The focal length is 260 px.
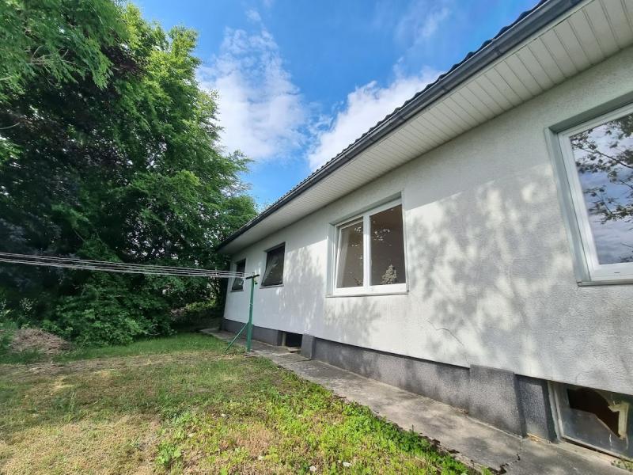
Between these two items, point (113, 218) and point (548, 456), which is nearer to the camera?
point (548, 456)

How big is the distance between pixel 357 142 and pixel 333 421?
344 cm

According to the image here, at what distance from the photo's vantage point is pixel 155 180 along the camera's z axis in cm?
841

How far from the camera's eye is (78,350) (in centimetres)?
598

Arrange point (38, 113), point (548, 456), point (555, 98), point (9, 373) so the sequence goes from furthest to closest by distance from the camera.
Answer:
point (38, 113) → point (9, 373) → point (555, 98) → point (548, 456)

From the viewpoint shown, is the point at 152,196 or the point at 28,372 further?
the point at 152,196

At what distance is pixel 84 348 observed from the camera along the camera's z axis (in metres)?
6.24

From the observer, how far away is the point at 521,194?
2645 millimetres

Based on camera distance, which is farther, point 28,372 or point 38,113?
point 38,113

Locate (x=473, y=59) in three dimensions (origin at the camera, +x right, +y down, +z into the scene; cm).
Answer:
(145, -164, 243)

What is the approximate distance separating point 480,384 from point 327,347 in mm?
2948

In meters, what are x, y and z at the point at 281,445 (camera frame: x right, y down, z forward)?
(-0.29, 1.69, 2.14)

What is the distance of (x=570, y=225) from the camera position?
2297 millimetres

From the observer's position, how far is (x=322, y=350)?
5.26m

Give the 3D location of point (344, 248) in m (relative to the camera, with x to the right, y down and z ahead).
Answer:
(0.58, 0.24, 5.46)

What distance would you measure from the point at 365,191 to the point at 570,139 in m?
2.79

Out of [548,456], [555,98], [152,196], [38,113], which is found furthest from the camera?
[152,196]

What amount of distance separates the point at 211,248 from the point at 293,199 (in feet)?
22.1

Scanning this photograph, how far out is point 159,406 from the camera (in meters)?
2.85

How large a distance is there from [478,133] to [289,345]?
6395 millimetres

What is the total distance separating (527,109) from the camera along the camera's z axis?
277 centimetres

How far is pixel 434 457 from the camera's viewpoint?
6.45ft

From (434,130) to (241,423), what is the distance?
3924 mm
